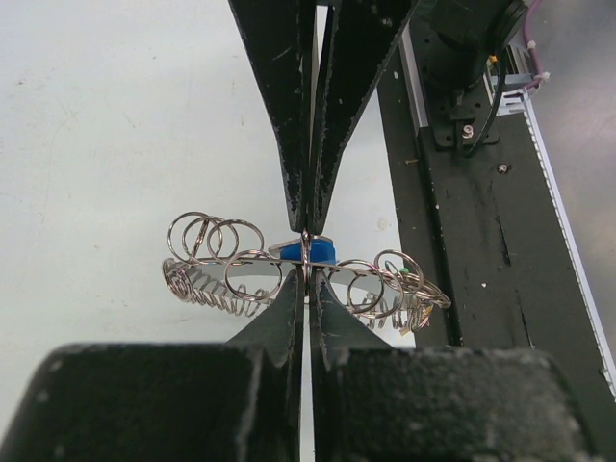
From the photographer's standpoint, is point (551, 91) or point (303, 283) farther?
point (551, 91)

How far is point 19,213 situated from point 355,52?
0.482m

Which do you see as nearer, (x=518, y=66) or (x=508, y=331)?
(x=508, y=331)

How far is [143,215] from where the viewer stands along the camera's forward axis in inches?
16.30

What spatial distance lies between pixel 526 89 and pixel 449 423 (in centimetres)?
50.6

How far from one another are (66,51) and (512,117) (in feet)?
1.910

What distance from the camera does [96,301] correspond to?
1.258 ft

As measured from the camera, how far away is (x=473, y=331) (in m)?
0.346

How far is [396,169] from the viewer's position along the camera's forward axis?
426mm

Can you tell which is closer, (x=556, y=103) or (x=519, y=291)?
(x=519, y=291)

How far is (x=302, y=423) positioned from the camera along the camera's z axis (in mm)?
101

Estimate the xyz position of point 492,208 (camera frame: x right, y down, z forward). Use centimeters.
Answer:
(18.7, -2.6, 38.6)

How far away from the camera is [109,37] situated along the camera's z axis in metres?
0.515

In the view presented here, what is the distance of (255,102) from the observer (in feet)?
1.498

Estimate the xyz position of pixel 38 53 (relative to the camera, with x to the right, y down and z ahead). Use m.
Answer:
(-0.375, -0.248, 0.513)

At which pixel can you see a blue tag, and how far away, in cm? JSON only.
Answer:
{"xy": [294, 252], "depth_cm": 14.9}

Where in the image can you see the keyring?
(241, 279)

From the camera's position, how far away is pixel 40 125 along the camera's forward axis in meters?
0.469

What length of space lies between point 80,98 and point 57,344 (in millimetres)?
307
